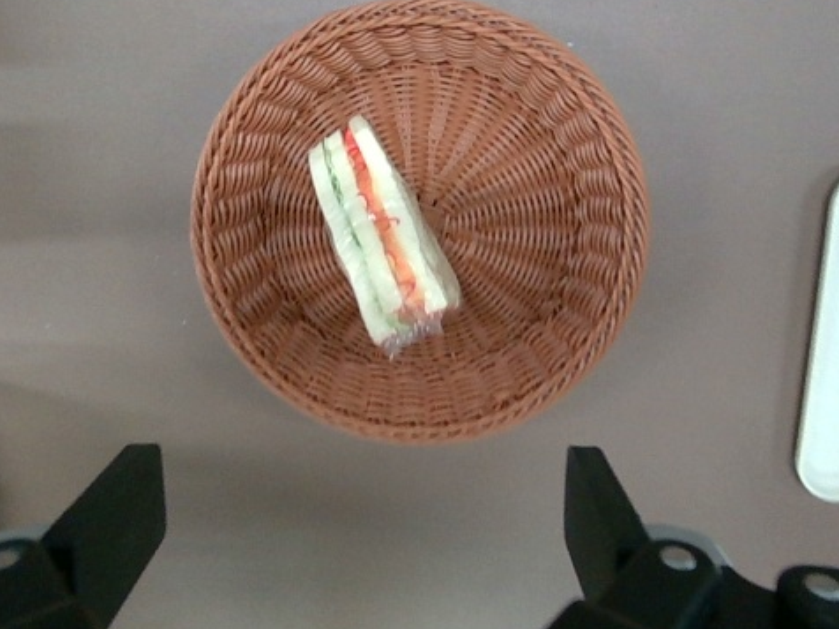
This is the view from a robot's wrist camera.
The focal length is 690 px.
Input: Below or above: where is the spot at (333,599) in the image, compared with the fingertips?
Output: below
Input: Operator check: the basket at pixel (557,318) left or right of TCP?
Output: right
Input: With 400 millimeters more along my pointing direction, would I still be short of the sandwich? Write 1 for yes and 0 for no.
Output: 0
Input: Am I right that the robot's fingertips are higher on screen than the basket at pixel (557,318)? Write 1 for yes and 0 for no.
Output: 0
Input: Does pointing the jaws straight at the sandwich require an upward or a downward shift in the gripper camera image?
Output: up
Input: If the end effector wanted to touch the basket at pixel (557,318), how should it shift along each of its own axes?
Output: 110 millimeters to the right; 57 millimeters down; 311 millimeters forward
